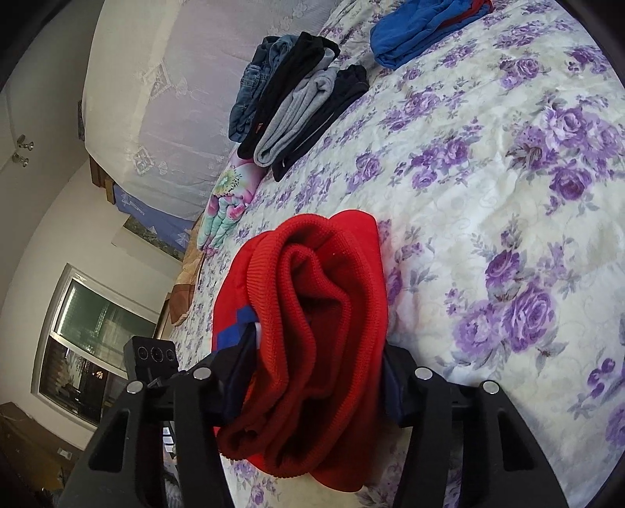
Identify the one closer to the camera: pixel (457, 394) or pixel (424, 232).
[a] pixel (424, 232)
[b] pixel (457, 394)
b
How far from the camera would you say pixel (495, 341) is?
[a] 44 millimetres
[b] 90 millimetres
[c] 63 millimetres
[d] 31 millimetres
c
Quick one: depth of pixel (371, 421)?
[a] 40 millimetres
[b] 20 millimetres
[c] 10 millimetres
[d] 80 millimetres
d
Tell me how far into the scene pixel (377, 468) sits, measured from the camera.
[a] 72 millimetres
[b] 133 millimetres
a
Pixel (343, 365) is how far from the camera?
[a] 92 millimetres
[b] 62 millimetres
a
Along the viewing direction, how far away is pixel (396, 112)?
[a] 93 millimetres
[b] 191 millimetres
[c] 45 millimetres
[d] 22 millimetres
b
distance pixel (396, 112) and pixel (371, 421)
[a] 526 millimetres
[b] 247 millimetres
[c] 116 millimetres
b
